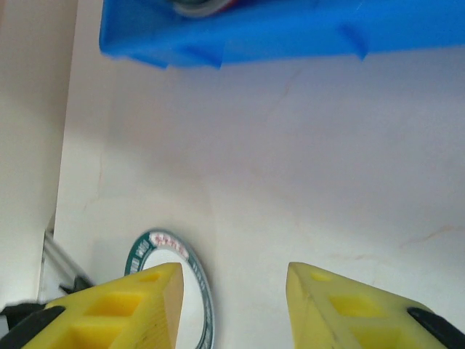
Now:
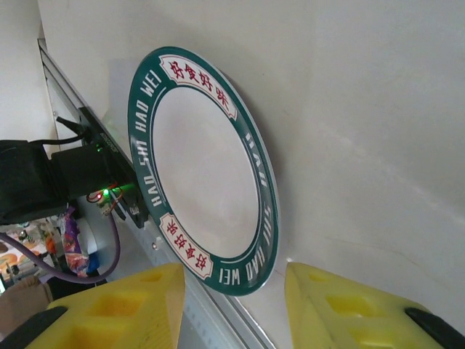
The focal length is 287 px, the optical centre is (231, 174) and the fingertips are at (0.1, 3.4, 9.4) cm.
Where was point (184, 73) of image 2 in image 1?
[162, 241]
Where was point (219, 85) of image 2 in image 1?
[181, 244]
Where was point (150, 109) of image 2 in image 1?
[140, 263]
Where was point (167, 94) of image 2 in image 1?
[152, 253]
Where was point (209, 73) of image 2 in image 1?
[176, 239]
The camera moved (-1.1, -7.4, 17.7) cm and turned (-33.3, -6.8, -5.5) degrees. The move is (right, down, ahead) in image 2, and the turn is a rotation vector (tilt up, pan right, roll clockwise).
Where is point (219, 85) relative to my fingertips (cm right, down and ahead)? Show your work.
Same point in image 1: (181, 244)
Lens distortion: small, but the shift is too small to rely on once the turn is undone
Depth ≈ 15.0 cm
Right of the camera = (x − centre x) × depth ÷ focal length = (219 − 231) × 15.0 ÷ 287 = -0.6 cm
Down from the camera = (y − centre y) × depth ÷ focal length = (85 − 174) × 15.0 ÷ 287 = -4.7 cm
From the fingertips = (right, down, depth) − fingertips = (-0.6, -4.7, 15.0) − (0.1, 3.4, 9.4) = (-0.7, -8.1, 5.6) cm
Between the fingers? no
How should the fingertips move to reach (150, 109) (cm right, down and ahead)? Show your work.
Same point in image 1: (140, 263)
Lens distortion: small
Corrected for the turn = (140, 263) rotated by (33.3, 6.8, 5.5) degrees = (177, 84)
Shift in x = 177 − 150 = 27 px
Pixels from centre = 177 − 231 = -54 px
Depth = (focal length × move right − pixels from centre × move ahead) ÷ shift = (287 × (-1.1) − (-54) × 17.7) ÷ 27 = (-315.7 − (-955.8)) ÷ 27 = 640.1 ÷ 27 = 23.7 cm
Right of the camera = (x − centre x) × depth ÷ focal length = (150 − 231) × 23.7 ÷ 287 = -6.7 cm
Down from the camera = (y − centre y) × depth ÷ focal length = (109 − 174) × 23.7 ÷ 287 = -5.4 cm
From the fingertips = (right, down, depth) − fingertips = (-6.7, -5.4, 23.7) − (0.1, 3.4, 9.4) = (-6.8, -8.8, 14.3) cm
Between the fingers? no
